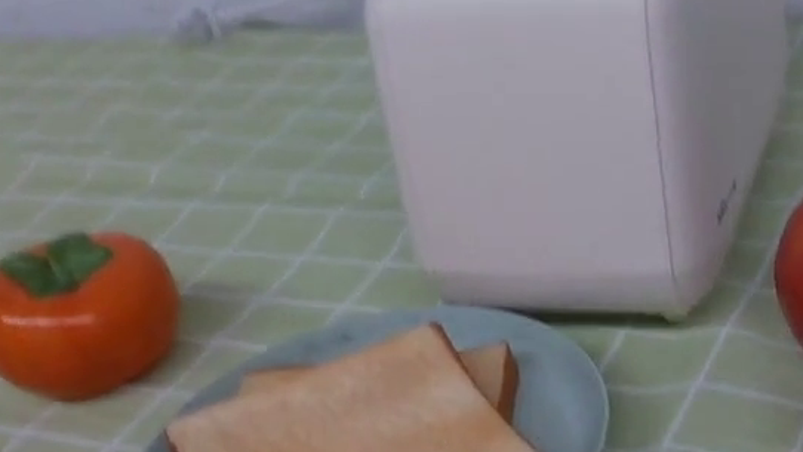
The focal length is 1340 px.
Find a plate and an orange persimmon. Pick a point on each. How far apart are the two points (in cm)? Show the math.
Plate: at (563, 387), depth ≈ 55.1 cm
Orange persimmon: at (76, 298), depth ≈ 59.5 cm
Gap across the image ≈ 21.9 cm
Depth gap = 59.5 - 55.1 = 4.4 cm
Straight-line distance = sqrt(gap across the image^2 + depth gap^2) = sqrt(21.9^2 + 4.4^2) = 22.3 cm
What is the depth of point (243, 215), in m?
0.753
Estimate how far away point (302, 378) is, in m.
0.546
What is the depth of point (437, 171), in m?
0.551
